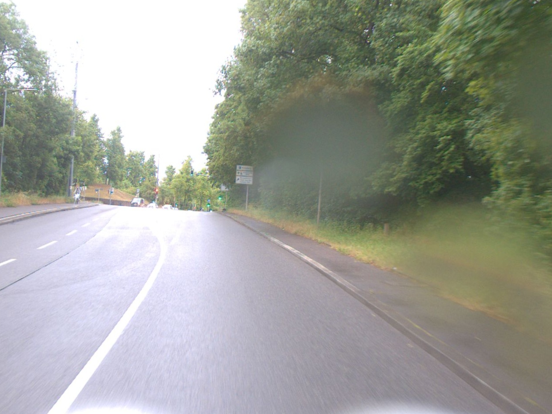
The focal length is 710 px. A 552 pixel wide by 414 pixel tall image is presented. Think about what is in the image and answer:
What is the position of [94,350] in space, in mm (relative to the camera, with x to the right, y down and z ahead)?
(-1769, 1328, 6876)

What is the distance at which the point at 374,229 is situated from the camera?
26262mm

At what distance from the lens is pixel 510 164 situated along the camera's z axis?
12723 mm

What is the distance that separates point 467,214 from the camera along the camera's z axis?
2331 cm

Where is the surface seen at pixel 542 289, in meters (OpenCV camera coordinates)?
(3.53, 1.04, 9.60)

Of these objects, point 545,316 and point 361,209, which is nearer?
point 545,316

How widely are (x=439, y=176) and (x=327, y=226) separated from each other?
6552 millimetres

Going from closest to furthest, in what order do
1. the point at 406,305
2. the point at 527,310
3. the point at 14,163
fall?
the point at 527,310 → the point at 406,305 → the point at 14,163

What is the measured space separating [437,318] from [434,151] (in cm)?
1468

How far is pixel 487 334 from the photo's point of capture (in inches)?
304

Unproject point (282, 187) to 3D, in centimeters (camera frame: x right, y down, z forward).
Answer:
(43, -121, 4618)

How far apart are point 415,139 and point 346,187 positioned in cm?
600

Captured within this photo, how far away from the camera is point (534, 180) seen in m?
12.4

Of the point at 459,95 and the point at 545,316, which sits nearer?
the point at 545,316

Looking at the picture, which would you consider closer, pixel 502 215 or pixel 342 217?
pixel 502 215

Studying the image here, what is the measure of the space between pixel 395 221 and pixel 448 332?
61.5 ft

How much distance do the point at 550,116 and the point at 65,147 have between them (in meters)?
70.9

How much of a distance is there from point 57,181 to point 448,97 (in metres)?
59.6

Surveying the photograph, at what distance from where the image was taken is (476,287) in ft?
34.2

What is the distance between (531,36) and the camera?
31.7 ft

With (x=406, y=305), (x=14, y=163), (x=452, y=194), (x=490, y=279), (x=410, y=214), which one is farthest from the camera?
(x=14, y=163)

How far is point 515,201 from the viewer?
11898 millimetres

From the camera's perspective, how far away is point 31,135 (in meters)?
58.7
